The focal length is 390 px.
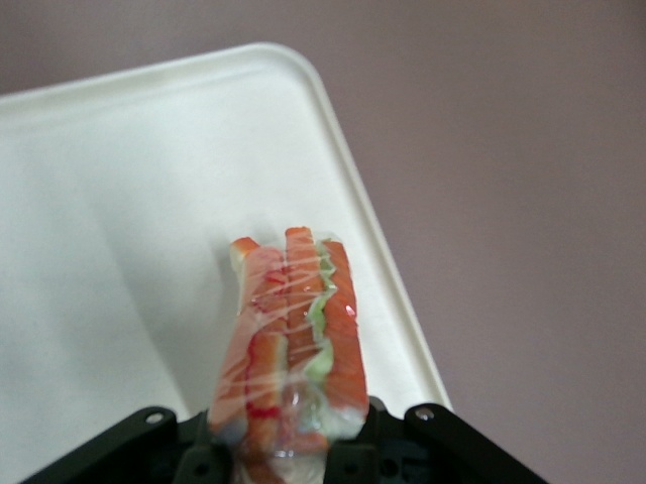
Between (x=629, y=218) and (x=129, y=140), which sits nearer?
(x=129, y=140)

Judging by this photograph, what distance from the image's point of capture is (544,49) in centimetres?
32.3

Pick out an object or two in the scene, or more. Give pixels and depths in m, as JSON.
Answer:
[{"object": "sandwich", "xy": [293, 333], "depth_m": 0.115}, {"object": "tray", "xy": [131, 202], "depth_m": 0.225}]

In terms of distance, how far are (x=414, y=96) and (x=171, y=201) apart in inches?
7.32

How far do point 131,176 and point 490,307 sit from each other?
24.9cm

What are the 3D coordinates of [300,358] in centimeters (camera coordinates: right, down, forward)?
(-0.7, 3.2, 10.6)

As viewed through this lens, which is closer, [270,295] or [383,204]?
[270,295]

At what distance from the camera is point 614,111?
1.081 ft

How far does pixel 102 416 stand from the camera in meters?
0.204

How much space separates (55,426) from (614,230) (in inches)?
15.77

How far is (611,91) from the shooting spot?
332mm

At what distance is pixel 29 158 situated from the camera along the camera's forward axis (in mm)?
216

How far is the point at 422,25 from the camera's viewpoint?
0.977ft

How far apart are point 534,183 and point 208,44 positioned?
0.257 meters

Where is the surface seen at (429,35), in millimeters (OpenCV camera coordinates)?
(79, -160, 298)

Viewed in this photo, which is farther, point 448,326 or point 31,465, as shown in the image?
point 448,326

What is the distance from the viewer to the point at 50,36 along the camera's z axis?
0.764 feet

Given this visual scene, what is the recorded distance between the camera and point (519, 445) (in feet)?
0.855
